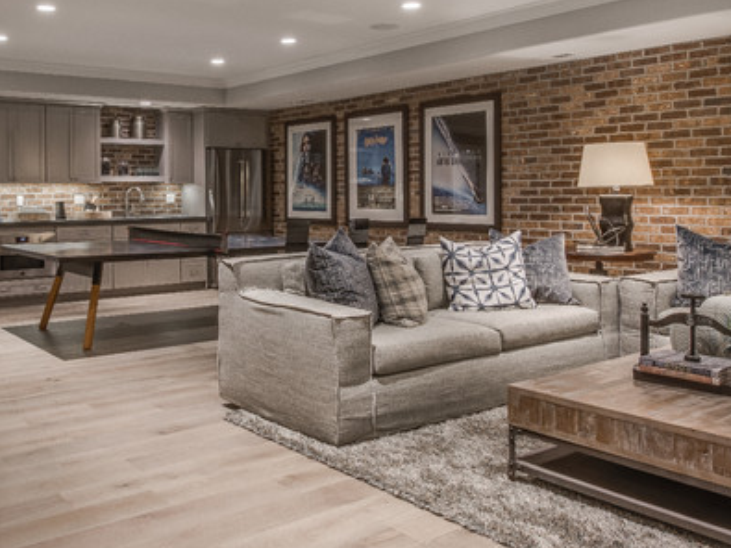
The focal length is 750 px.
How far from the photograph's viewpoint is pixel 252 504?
288 cm

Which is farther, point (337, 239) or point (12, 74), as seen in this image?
point (12, 74)

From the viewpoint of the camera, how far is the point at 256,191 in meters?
9.10

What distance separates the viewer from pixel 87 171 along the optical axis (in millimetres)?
7864

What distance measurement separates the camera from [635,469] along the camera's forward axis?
127 inches

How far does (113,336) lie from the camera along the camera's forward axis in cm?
575

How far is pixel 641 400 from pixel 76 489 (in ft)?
7.06

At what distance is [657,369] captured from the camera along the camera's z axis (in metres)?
3.26

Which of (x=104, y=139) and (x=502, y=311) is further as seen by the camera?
(x=104, y=139)

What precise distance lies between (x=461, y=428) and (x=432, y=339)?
17.0 inches

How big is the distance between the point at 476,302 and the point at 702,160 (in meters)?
2.29

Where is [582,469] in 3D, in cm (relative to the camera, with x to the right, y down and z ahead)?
(78, 72, 320)

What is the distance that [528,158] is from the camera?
666 centimetres

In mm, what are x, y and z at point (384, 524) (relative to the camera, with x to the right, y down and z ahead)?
(28, 849, 2777)

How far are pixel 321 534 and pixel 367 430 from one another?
36.3 inches

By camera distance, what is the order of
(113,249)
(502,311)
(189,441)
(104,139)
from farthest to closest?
(104,139)
(113,249)
(502,311)
(189,441)

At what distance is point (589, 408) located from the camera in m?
2.96

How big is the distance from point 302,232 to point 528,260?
8.28 feet

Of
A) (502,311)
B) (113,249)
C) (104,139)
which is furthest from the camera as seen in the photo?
(104,139)

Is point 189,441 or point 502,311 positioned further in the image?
point 502,311

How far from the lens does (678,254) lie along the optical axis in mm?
5417

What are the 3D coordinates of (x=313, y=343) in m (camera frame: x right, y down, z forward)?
(-0.27, 0.30, 3.53)

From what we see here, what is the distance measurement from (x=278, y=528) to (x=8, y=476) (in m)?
1.18
